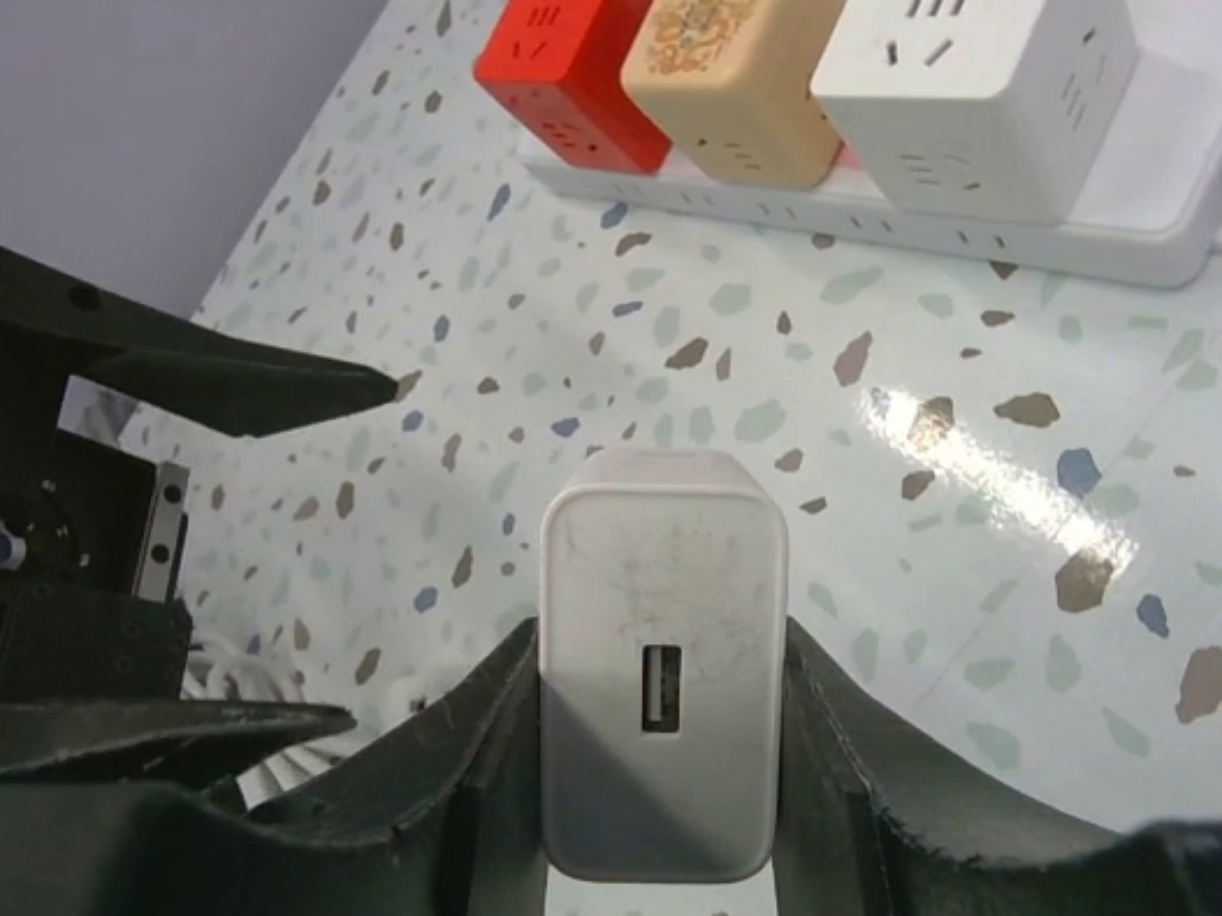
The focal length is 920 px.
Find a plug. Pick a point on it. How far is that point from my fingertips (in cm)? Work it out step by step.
Where the fingertips would meet: pixel (661, 639), depth ≈ 14.9 cm
Plug: pixel (666, 655), depth ≈ 11.8 cm
Ahead = object depth - fingertip depth = 11.8 - 14.9 = -3.1 cm
Right of the fingertips ≈ 0.1 cm
Down from the fingertips ≈ -0.2 cm
Straight-line distance = √(ahead² + right² + down²) = √((-3.1)² + 0.1² + (-0.2)²) = 3.1 cm
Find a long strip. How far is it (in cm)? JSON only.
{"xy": [1139, 212], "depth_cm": 24.6}
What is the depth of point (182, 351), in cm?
24.0
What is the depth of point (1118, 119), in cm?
25.7
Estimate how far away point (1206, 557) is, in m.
0.24
